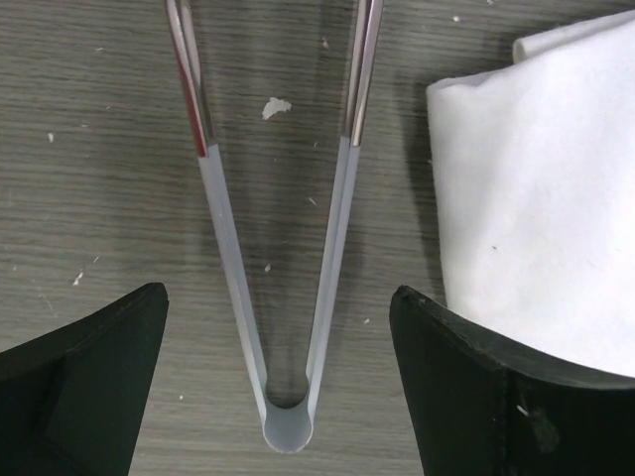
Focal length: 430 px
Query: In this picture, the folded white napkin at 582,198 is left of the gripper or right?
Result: right
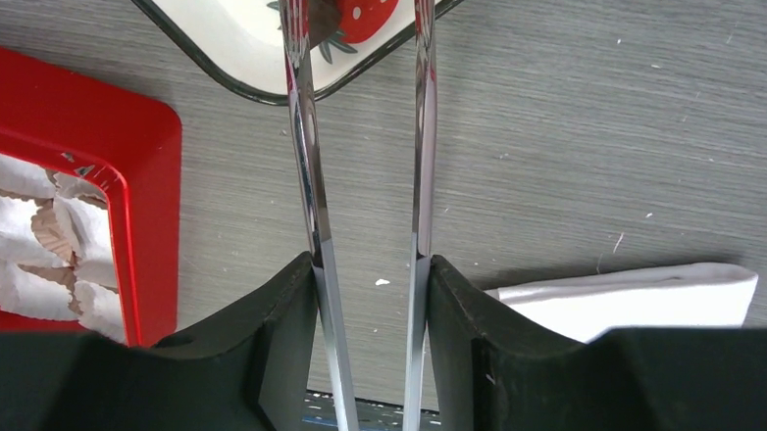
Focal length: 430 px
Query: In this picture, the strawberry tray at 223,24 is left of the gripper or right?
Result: left
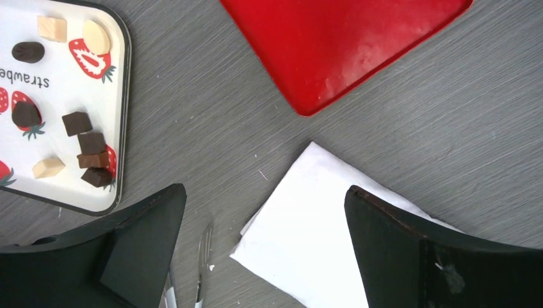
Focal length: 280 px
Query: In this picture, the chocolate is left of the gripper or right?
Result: left
